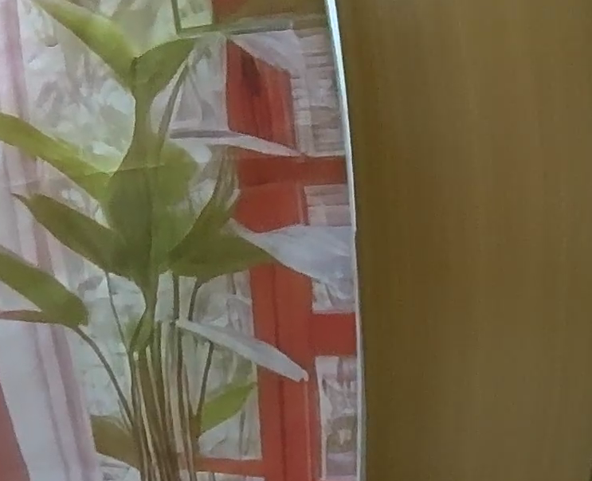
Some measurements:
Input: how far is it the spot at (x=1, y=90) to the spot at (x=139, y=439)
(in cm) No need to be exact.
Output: ~41 centimeters
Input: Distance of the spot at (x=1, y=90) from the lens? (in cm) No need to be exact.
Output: ~55 centimeters
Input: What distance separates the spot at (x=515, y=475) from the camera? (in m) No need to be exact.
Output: ~0.65 meters
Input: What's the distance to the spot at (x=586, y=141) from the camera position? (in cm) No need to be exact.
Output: ~60 centimeters
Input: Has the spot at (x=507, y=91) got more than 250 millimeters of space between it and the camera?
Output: yes
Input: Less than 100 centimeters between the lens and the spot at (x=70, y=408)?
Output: yes
